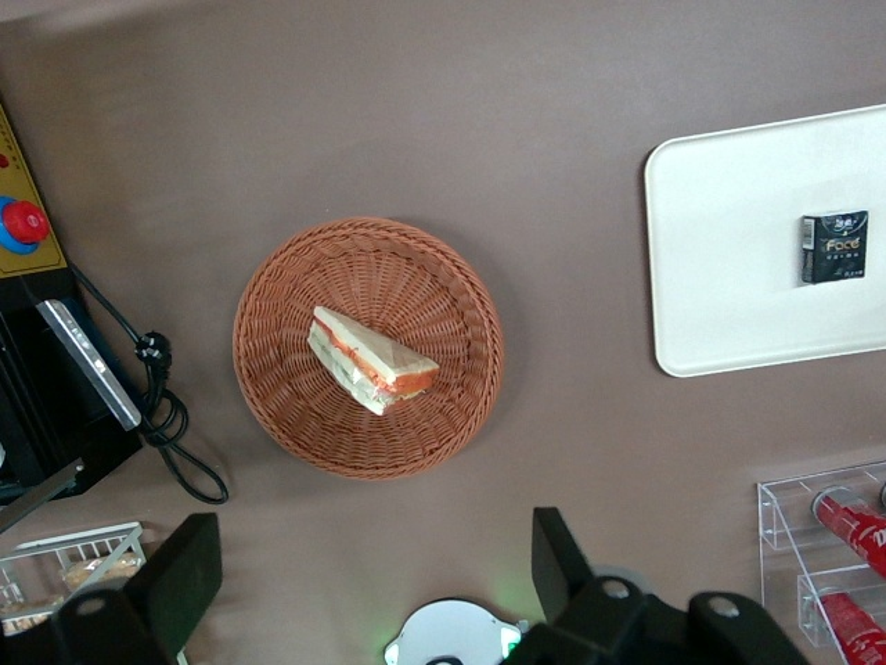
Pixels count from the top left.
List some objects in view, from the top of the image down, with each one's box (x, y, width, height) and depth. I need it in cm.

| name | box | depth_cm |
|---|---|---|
| white tray | [645, 105, 241, 272] | 58.3 |
| black machine | [0, 108, 141, 396] | 56.7 |
| red emergency stop button | [1, 201, 49, 43] | 54.3 |
| small black box | [802, 211, 66, 73] | 56.3 |
| round wicker basket | [234, 218, 270, 261] | 59.9 |
| sandwich | [307, 306, 132, 110] | 52.1 |
| clear acrylic rack | [759, 463, 127, 202] | 66.8 |
| red soda can | [813, 486, 73, 92] | 64.0 |

